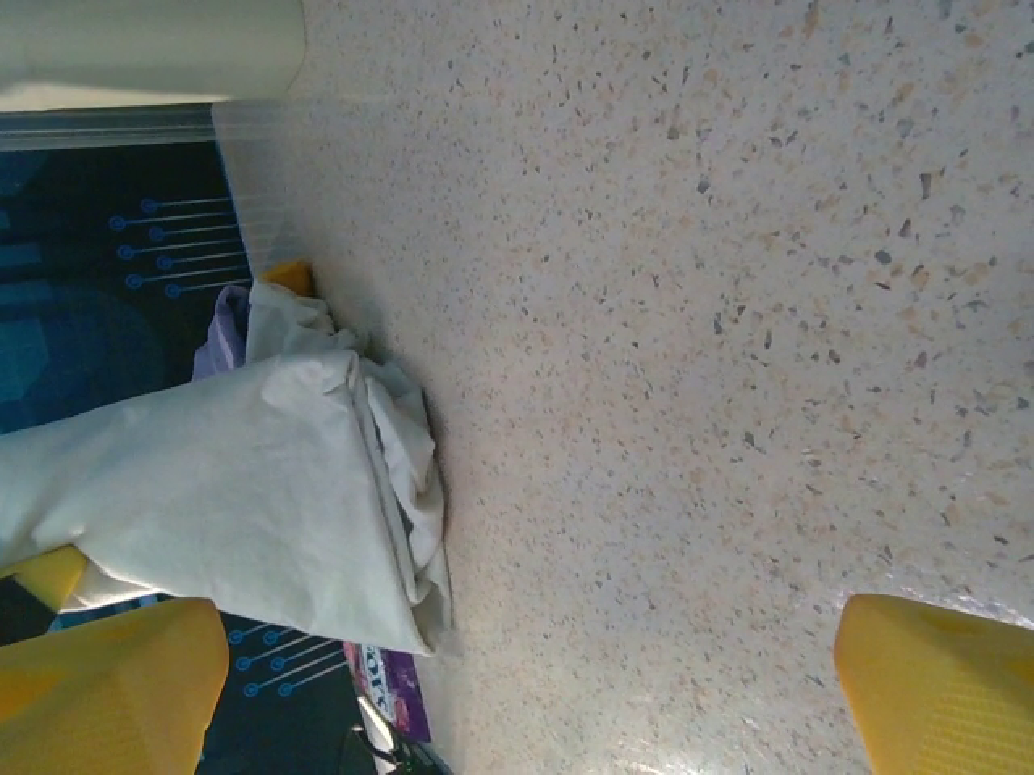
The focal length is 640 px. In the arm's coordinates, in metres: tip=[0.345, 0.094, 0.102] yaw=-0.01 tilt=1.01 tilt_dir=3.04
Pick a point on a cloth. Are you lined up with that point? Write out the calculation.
Cloth: pixel (270, 488)
Spot straight below the gripper: (880, 464)
Gap right in the image: about -0.320 m
Gap up in the image: about -0.135 m
Image right, in the arm's axes = (cos(yaw), sin(yaw)) = (cos(-0.01), sin(-0.01)) = (1.000, -0.010)
Image up, in the arm's axes = (-sin(yaw), cos(yaw)) = (0.010, 1.000)
Move = gap right * image right + gap up * image up = -0.320 * (1.000, -0.010) + (-0.135) * (0.010, 1.000) = (-0.321, -0.132) m
New position = tip + move = (0.345, 0.094) + (-0.321, -0.132) = (0.024, -0.038) m
Distance to move = sqrt((-0.321)^2 + (-0.132)^2) = 0.347 m
Lined up (within 0.02 m)? 0.347 >= 0.02, so no
